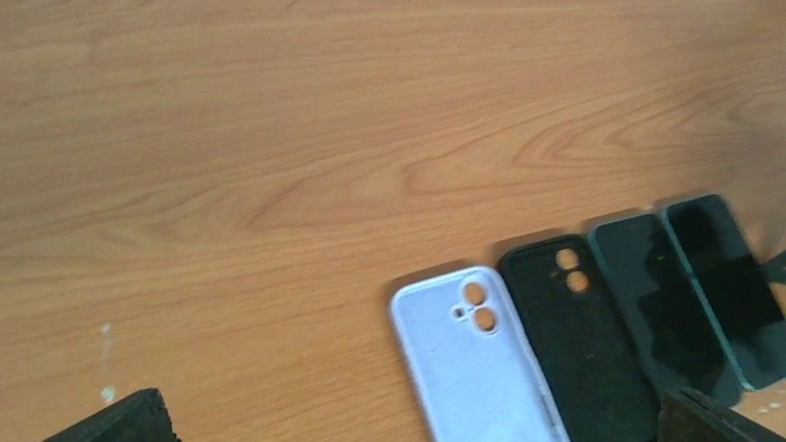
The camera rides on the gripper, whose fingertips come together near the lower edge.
### How far is the black case @ <576, 331> in front of your fingers, counting only the direction they point, in inches? Digits only.
8.2

### Does the black case @ <576, 331> lie left or right of the jaws?
right

